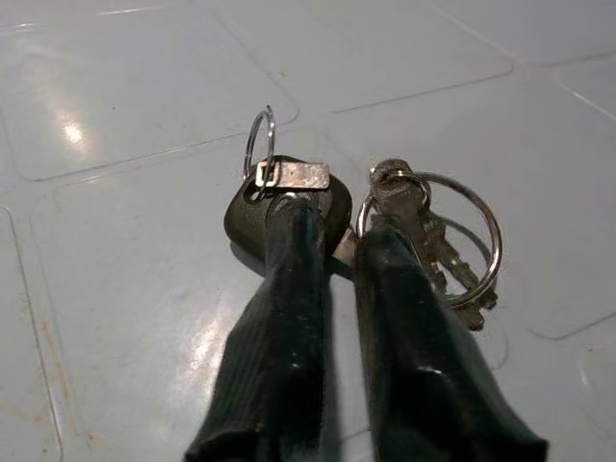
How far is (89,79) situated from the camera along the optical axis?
0.174 m

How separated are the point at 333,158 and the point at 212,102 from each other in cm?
6.0

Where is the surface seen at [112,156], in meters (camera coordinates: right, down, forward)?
(-0.072, -0.025, 0.144)

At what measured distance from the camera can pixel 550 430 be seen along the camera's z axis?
0.090m

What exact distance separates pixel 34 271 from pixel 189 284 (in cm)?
4.5

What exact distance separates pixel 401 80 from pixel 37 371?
173 mm

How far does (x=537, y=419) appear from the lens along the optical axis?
9.2 centimetres

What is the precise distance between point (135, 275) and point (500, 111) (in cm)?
15.9

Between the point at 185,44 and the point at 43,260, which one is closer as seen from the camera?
the point at 43,260

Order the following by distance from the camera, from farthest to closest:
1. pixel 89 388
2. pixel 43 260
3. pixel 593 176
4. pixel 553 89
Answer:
pixel 553 89, pixel 593 176, pixel 43 260, pixel 89 388

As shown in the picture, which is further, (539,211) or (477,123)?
(477,123)

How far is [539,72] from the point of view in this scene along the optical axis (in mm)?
189

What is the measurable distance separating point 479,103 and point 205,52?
0.130 m

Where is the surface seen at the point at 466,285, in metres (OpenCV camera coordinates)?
(0.046, 0.017, 0.113)

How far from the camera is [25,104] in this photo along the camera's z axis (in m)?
0.162

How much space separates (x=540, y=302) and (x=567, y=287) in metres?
0.012

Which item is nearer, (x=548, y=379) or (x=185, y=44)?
(x=548, y=379)

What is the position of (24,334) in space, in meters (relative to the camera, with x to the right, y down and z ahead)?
(-0.073, 0.029, 0.101)

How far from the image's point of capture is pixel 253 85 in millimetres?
174

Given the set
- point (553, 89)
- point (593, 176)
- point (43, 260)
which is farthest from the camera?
point (553, 89)

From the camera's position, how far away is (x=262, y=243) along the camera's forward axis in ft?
0.351

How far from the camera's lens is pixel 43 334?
0.332 feet

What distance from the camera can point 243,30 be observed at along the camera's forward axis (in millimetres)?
203
